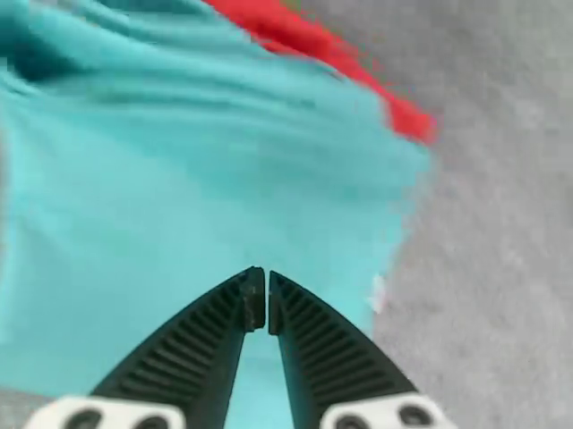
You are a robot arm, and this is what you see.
1. Find the distance between the spot at pixel 452,213 and the camera. A rough figure will do.
22 cm
2. depth from camera for the spot at pixel 534,306
A rough figure will do.
25 cm
3. Distance between the spot at pixel 511,258 and the spot at pixel 487,182 please
A rough figure will do.
5 cm
4. Answer this for the image: the spot at pixel 445,137 closer to the camera than the spot at pixel 438,340?
yes
5. Less than 40 cm between the lens and the spot at pixel 487,182?
yes
6. Give me the direct distance from the spot at pixel 534,306 to the spot at pixel 445,137. A rough figure will do.
13 cm
